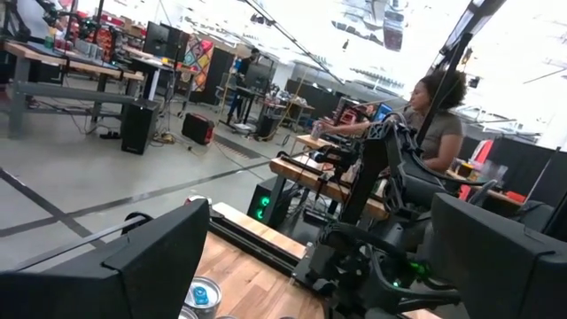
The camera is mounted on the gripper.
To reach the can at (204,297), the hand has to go left.
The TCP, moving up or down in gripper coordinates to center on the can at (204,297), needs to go 8.1 inches down.
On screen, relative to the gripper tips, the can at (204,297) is lower.
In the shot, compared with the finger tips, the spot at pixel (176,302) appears lower.
